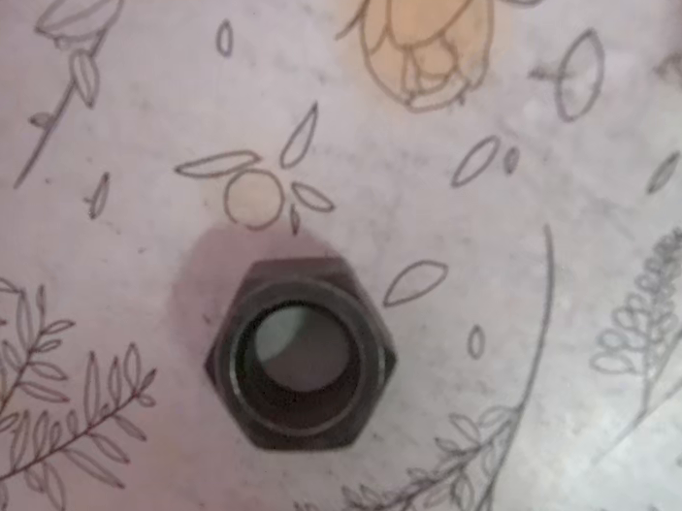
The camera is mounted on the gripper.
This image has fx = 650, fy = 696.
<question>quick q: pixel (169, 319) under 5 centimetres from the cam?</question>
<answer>No</answer>
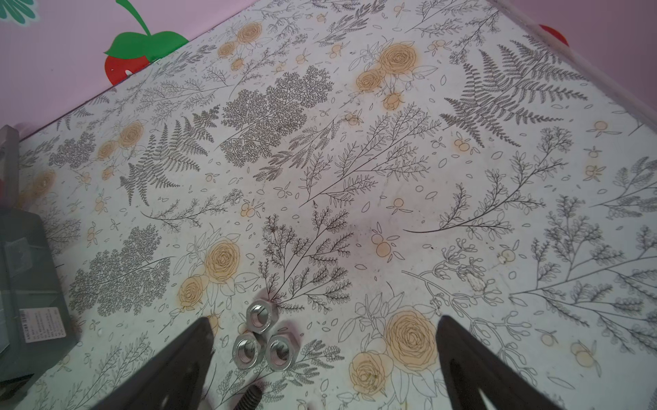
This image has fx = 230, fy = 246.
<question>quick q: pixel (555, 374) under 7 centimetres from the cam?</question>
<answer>No</answer>
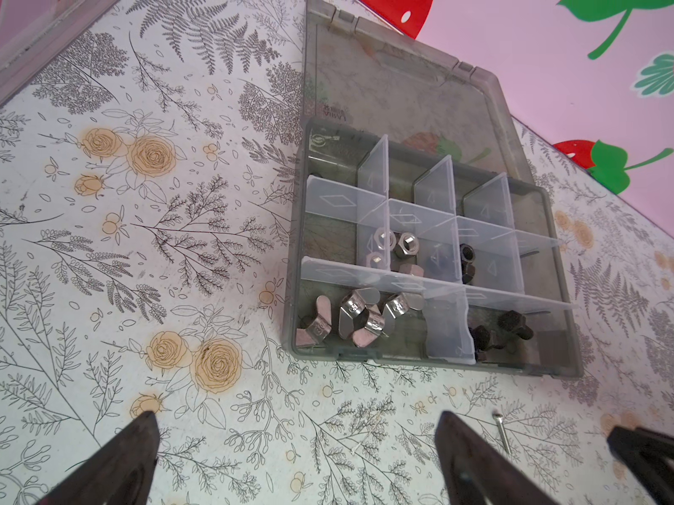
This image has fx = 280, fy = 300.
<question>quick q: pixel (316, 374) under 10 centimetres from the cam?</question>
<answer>No</answer>
